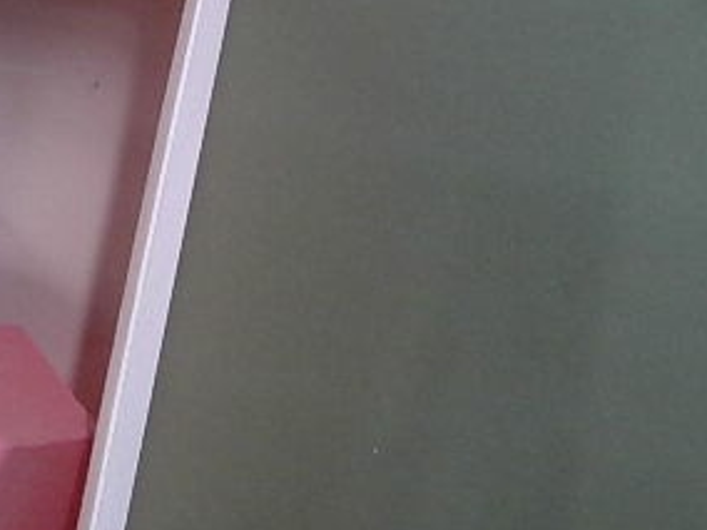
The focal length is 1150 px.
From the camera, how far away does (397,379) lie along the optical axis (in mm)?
378

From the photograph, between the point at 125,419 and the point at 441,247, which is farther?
the point at 441,247

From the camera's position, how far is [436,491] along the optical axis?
0.377 meters

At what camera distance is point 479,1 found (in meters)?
0.382

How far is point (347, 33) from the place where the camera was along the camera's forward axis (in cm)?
38.1

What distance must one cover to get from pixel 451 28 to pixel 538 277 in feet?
0.280

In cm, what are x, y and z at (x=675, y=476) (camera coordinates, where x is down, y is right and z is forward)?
(6.4, 9.7, 37.8)

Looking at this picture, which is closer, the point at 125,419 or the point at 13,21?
the point at 125,419

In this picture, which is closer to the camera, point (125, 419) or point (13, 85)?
point (125, 419)

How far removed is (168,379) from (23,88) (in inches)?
4.32

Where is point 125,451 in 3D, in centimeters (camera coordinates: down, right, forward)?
(5.3, -6.4, 32.5)

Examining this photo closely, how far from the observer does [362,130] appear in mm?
380

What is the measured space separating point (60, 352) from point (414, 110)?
0.462ft

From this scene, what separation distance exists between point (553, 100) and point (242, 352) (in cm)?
13.0

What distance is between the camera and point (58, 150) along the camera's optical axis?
1.236ft

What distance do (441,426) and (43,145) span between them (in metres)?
0.159

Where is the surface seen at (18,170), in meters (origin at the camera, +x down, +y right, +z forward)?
(-0.031, -0.112, 0.377)

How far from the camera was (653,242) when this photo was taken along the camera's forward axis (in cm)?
38.0

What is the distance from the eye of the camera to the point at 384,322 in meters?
0.378

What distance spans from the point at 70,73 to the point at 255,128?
0.066 meters

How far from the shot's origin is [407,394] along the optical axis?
378 mm
